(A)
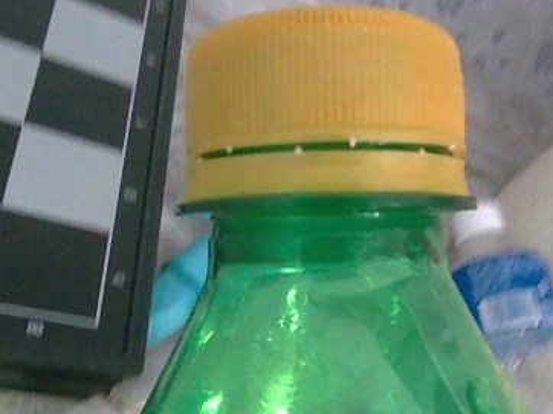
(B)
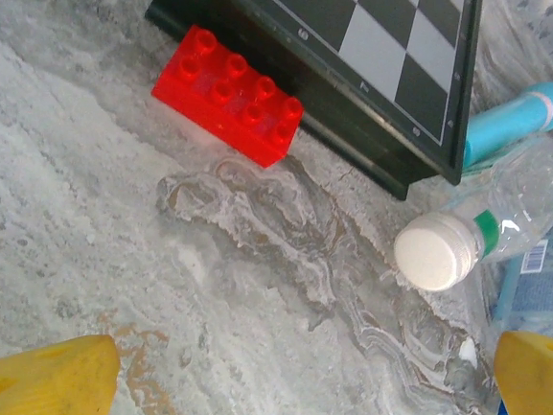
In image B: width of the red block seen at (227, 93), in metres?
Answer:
0.036 m
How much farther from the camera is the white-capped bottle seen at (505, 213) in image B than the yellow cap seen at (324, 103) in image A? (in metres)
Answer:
0.161 m
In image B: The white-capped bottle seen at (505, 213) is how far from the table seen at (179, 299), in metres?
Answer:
0.183 m
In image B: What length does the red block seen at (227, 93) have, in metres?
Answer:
0.061 m
